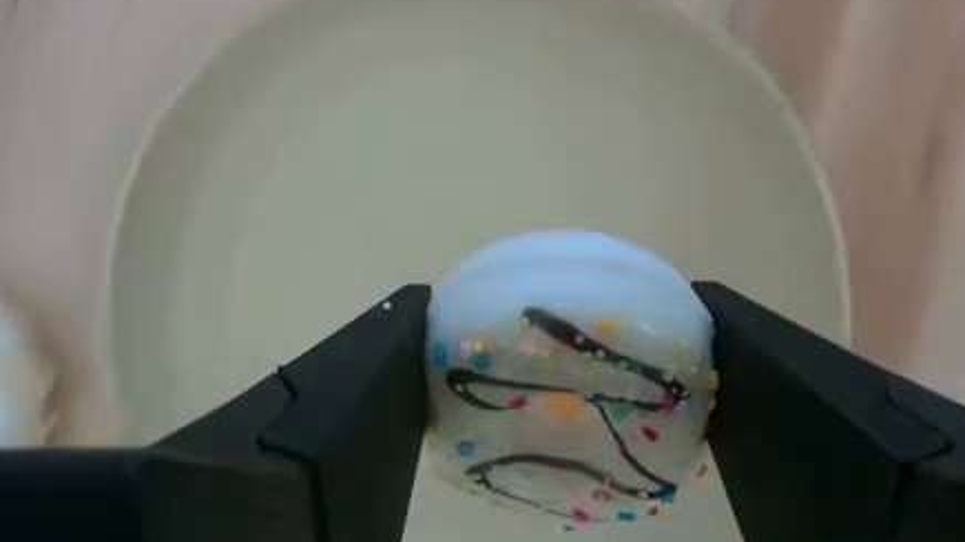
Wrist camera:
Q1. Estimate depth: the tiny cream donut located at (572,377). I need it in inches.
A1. I'd say 3.4 in.

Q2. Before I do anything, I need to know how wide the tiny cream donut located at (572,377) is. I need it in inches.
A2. I'd estimate 1.5 in.

